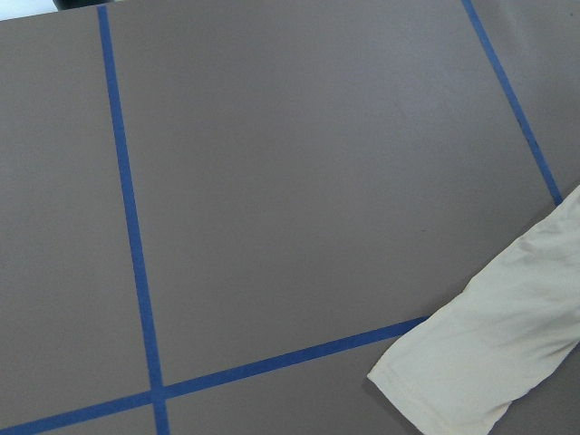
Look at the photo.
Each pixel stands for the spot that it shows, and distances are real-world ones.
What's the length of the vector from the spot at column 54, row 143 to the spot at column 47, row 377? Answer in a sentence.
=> The actual distance between the spot at column 54, row 143 and the spot at column 47, row 377 is close to 209 millimeters.
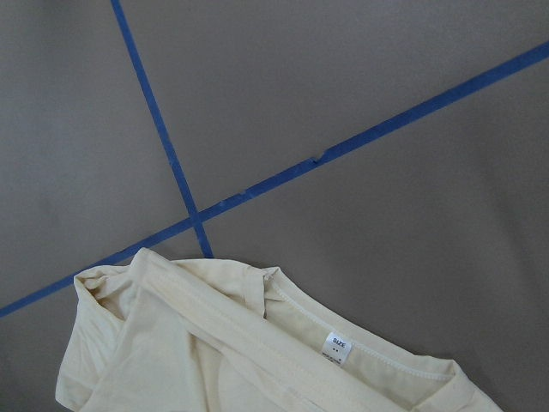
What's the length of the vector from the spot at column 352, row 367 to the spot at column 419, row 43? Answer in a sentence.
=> The actual distance between the spot at column 352, row 367 and the spot at column 419, row 43 is close to 253 millimeters.
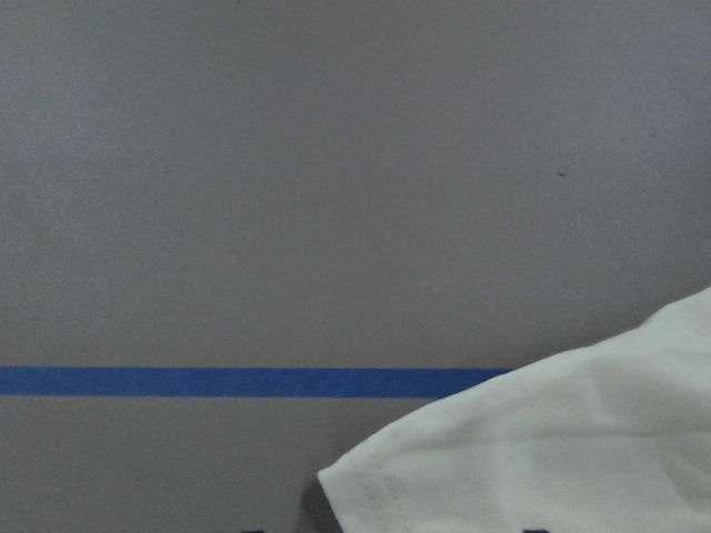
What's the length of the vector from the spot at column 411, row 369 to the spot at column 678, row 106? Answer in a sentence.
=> The actual distance between the spot at column 411, row 369 and the spot at column 678, row 106 is close to 154 millimeters.
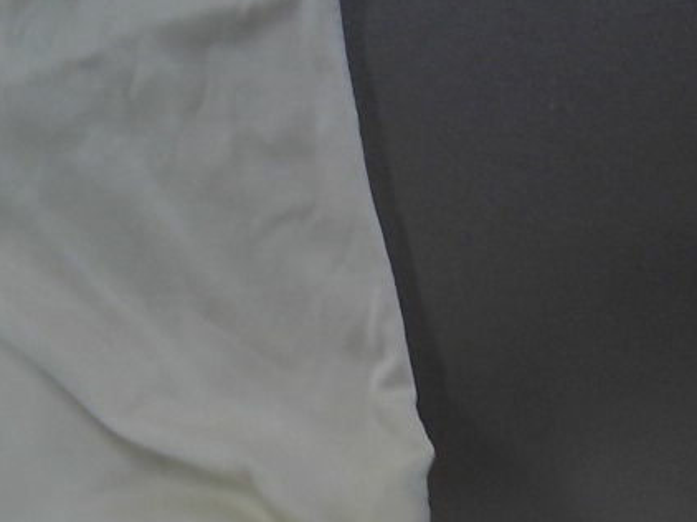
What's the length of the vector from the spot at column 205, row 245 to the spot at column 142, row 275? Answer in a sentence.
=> The actual distance between the spot at column 205, row 245 and the spot at column 142, row 275 is close to 21 millimeters.
